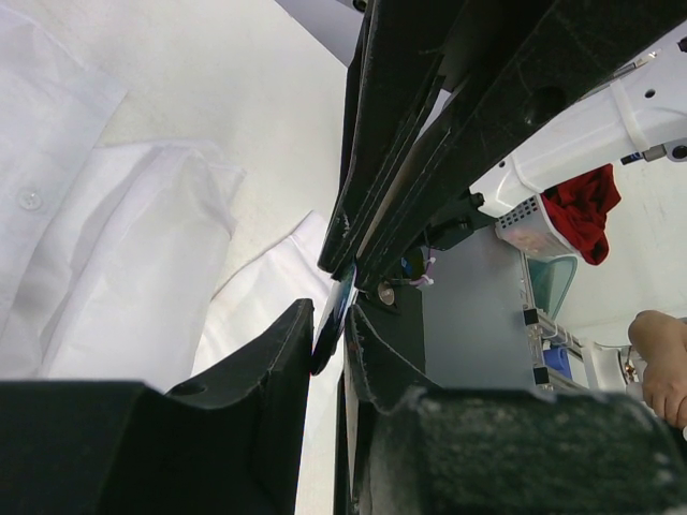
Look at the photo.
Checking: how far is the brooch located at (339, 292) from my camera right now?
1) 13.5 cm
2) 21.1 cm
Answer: 1
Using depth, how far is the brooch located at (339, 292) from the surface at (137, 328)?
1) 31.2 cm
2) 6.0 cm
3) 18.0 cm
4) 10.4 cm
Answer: 3
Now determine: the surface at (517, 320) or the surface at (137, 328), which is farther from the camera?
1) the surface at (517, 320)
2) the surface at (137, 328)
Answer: 1
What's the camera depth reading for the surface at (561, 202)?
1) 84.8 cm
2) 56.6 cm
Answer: 1
